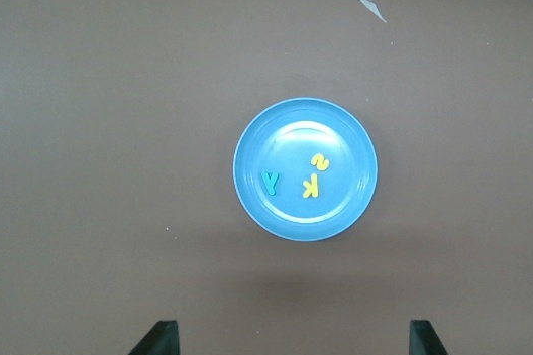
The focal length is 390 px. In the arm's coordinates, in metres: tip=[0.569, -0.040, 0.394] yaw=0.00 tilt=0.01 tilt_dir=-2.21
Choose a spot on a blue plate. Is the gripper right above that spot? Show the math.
Blue plate: pixel (304, 156)
Going straight down, the gripper lands at: (315, 197)
Error right in the image: about -0.015 m
Error up in the image: about 0.058 m
Image right, in the arm's axes = (cos(yaw), sin(yaw)) = (cos(0.00), sin(0.00)) = (1.000, 0.000)
Image up, in the arm's axes = (-sin(yaw), cos(yaw)) = (0.000, 1.000)
Move = error right * image right + error up * image up = -0.015 * (1.000, 0.000) + 0.058 * (0.000, 1.000) = (-0.015, 0.058) m
Target = tip + move = (0.569, -0.040) + (-0.015, 0.058) = (0.554, 0.018) m
Distance to move = sqrt((-0.015)^2 + 0.058^2) = 0.060 m
Lined up (within 0.02 m)? 0.060 >= 0.02, so no
